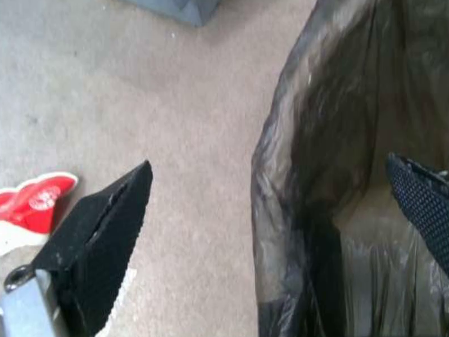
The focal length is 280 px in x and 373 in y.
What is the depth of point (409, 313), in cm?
31.6
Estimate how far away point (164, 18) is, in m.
0.584
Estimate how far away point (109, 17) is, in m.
0.611
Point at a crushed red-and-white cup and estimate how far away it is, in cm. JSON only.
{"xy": [13, 215], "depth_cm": 41.1}
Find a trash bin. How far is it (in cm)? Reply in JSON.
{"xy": [399, 66], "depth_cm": 19.3}
